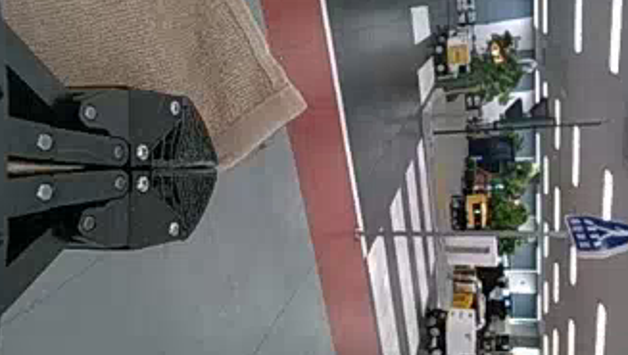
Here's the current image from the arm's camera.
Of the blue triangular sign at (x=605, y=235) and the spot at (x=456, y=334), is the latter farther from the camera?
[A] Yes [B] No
A

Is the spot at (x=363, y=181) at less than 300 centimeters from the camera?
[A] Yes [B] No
B

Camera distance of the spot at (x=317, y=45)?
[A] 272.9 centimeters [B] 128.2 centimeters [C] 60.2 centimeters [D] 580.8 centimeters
A

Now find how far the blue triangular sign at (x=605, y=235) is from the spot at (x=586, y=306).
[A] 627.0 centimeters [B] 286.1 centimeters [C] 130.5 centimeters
A

